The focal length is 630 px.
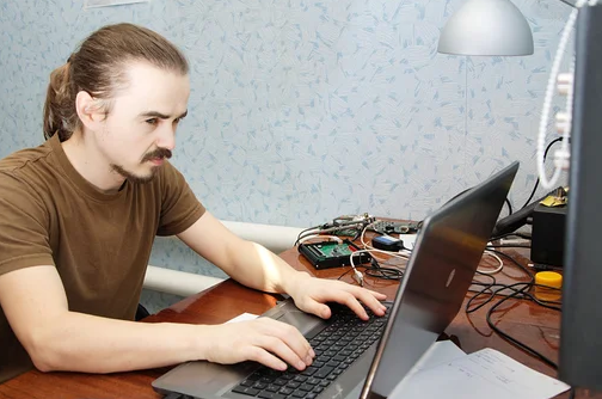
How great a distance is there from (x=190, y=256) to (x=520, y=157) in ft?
3.79

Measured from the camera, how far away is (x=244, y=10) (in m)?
1.89

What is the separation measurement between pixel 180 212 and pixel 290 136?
1.96 feet

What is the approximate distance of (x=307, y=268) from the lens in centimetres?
135

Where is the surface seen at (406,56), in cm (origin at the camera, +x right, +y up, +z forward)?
(28, 38, 167)

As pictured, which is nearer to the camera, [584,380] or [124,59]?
[584,380]

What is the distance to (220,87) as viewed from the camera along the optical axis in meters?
1.99

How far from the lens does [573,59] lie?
0.46 m

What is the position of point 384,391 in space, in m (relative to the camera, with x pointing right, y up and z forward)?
(0.09, -0.21, 0.70)

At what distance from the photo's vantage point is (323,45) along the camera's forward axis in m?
1.78

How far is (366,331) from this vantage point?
98 centimetres

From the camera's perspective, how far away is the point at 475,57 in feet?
5.19

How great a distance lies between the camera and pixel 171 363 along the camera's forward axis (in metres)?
0.87

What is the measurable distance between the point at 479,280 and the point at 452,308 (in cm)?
33

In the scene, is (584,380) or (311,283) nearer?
(584,380)

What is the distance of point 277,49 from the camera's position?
1.86 metres

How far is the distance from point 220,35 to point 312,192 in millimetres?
564

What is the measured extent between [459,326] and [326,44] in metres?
1.01

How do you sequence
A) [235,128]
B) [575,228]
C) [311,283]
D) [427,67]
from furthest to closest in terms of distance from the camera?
[235,128] > [427,67] > [311,283] > [575,228]

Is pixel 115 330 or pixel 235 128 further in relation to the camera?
pixel 235 128

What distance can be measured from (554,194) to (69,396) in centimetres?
108

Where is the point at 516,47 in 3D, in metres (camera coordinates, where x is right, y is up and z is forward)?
(0.40, 0.29, 1.19)

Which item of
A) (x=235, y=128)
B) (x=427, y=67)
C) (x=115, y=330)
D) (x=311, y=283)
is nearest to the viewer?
(x=115, y=330)
